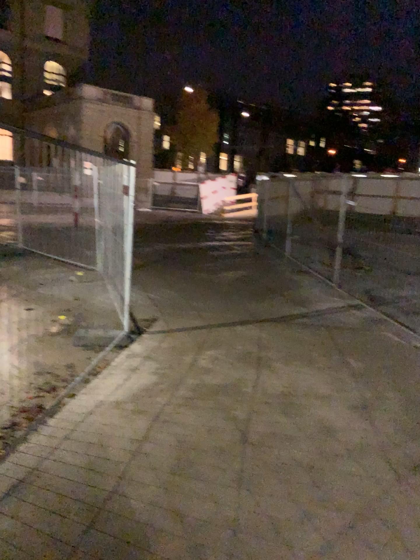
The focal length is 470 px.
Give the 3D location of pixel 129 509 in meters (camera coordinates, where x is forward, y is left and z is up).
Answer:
(2.07, 0.36, -1.05)

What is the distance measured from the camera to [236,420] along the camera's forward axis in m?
3.06

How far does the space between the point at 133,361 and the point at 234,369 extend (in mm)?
885

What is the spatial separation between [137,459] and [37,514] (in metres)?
0.61

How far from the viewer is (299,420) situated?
10.3 feet

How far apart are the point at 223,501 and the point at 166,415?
92 cm

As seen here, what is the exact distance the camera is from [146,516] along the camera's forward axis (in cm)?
205

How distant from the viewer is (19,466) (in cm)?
234

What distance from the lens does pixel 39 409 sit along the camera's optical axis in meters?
3.08

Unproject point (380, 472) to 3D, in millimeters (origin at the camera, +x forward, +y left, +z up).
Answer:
(2564, -943, -1092)

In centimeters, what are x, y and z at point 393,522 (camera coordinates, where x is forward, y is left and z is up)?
(215, -85, -115)

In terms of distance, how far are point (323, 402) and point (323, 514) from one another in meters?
1.33

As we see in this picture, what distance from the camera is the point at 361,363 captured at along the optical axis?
14.6 feet

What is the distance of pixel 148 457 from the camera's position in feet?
8.27

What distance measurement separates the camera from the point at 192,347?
4.61 m

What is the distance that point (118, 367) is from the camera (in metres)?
3.90
